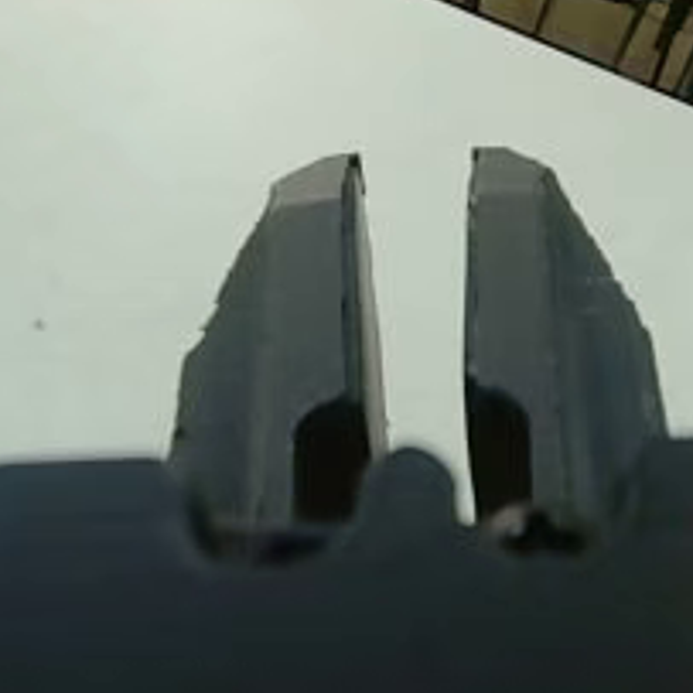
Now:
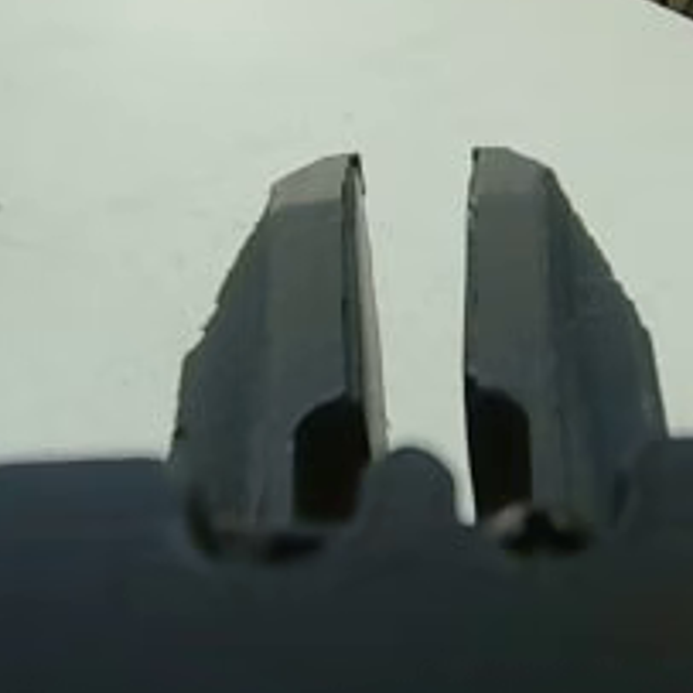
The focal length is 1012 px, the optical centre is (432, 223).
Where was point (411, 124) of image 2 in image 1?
[422, 220]
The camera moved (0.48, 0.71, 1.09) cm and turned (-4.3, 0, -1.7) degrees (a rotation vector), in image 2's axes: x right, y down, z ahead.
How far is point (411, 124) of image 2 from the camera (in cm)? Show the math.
Same point in image 1: (422, 220)
Lens distortion: small
With the camera's turn undone = (422, 220) rotated by (4.3, 0, 1.7) degrees = (423, 144)
Parallax in y = 144 - 124 = 20 px
Pixels from centre = 144 - 223 = -79 px
Depth = (focal length * move down - pixels from centre * move ahead) / parallax = (1012 * 0.71 - (-79) * 1.09) / 20 = (718.52 - (-86.11)) / 20 = 804.63 / 20 = 40.2 cm
